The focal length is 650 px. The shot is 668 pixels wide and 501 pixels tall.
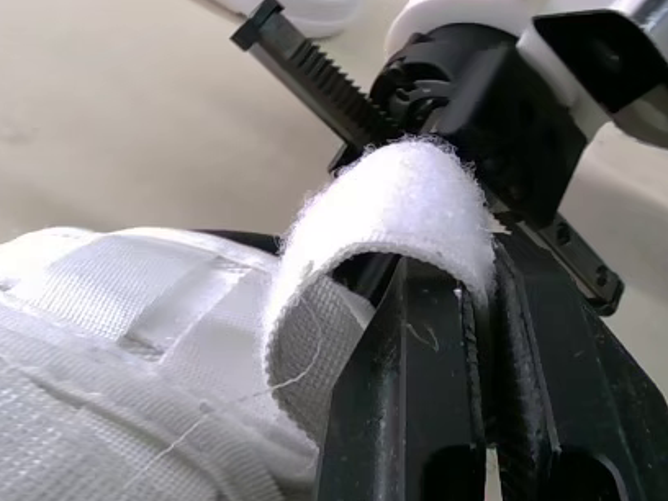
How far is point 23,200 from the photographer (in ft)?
0.639

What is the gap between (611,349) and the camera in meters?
0.067

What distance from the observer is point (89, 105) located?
22.9cm

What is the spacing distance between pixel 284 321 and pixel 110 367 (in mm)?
30

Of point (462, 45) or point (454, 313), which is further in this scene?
point (462, 45)

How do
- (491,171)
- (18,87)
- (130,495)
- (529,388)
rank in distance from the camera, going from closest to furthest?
(529,388)
(130,495)
(491,171)
(18,87)

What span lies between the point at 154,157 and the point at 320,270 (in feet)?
0.503

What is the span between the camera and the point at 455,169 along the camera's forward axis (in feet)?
0.300

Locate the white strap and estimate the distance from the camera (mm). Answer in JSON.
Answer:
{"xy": [383, 198], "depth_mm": 84}

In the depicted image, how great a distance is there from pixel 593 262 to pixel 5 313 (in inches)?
5.46

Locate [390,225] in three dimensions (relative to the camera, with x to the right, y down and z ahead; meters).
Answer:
(0.007, -0.003, 0.080)

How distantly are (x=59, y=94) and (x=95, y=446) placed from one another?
16.9cm

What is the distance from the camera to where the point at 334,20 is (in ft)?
1.006

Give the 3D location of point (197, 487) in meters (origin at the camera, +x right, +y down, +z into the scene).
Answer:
(-0.018, 0.032, 0.093)

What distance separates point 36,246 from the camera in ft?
0.424

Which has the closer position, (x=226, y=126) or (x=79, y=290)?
(x=79, y=290)

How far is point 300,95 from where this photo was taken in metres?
0.162

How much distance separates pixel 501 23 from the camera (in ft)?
0.489
